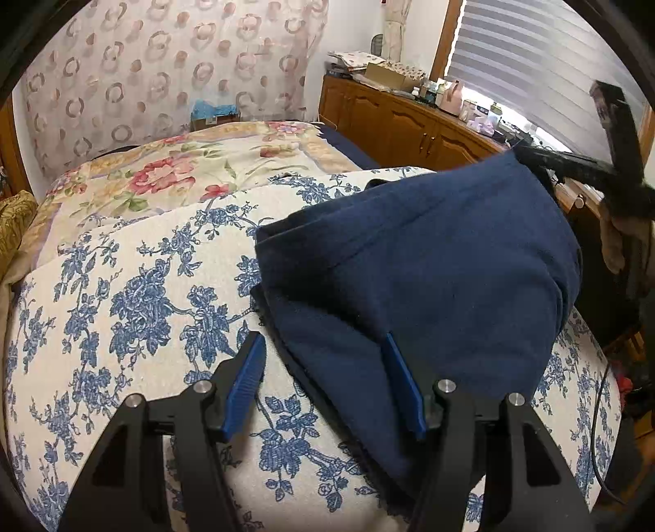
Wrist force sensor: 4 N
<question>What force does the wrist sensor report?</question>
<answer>4 N</answer>
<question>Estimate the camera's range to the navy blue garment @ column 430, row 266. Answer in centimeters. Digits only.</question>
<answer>13</answer>
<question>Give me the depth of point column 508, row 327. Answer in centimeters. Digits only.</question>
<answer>12</answer>
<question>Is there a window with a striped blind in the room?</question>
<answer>Yes, there is.</answer>
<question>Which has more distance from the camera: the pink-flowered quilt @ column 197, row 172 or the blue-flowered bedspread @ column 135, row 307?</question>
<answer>pink-flowered quilt</answer>
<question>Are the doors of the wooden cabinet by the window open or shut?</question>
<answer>Shut</answer>
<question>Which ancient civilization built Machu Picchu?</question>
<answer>The Inca</answer>
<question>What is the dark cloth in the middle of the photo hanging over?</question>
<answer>It is hanging over the bed with the floral covers.</answer>
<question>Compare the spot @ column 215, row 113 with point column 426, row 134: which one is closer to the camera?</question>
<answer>point column 426, row 134</answer>
